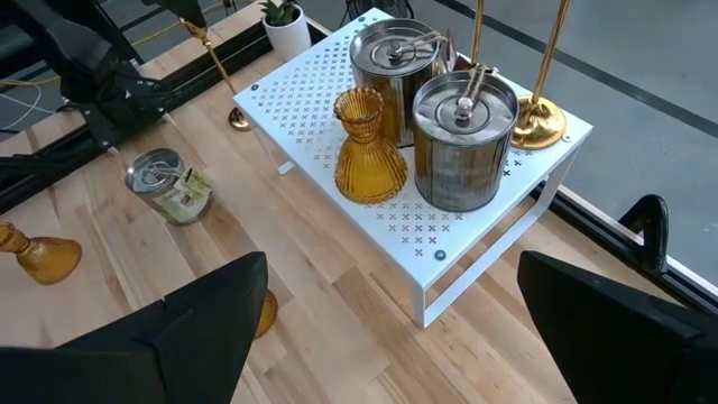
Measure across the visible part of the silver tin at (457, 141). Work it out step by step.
True size ≈ 6.5 cm
Endpoints: (415, 141), (508, 141)
Apparent size = 508 - 415 = 93 px
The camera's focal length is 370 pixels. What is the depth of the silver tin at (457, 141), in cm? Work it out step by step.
Distance from the camera = focal length * true size / apparent size = 370 * 6.5 / 93 = 25.9 cm
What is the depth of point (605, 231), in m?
0.434
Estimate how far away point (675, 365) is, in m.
0.060
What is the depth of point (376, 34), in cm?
32.1
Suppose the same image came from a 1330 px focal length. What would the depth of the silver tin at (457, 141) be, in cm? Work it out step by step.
Distance from the camera = focal length * true size / apparent size = 1330 * 6.5 / 93 = 93.0 cm
